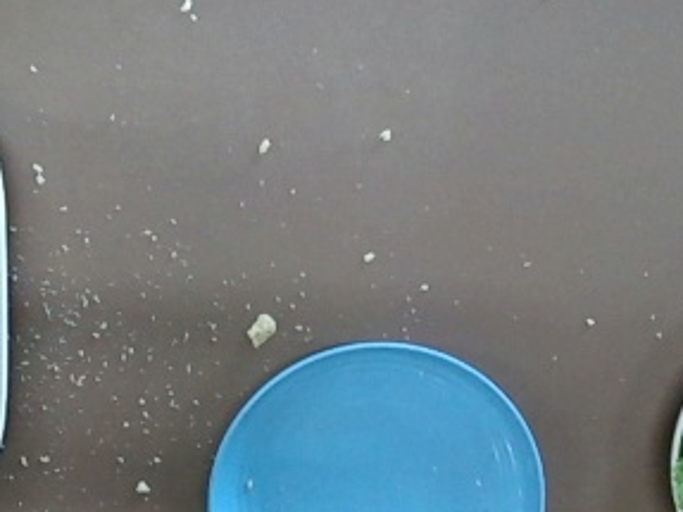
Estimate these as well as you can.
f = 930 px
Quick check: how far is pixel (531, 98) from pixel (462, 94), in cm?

3.9 centimeters

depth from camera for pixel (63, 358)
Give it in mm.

531 millimeters

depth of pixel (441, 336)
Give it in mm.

551 millimeters

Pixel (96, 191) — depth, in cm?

52.3 centimeters

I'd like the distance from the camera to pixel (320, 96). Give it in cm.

53.0 centimeters

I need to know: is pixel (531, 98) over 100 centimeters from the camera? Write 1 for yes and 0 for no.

0

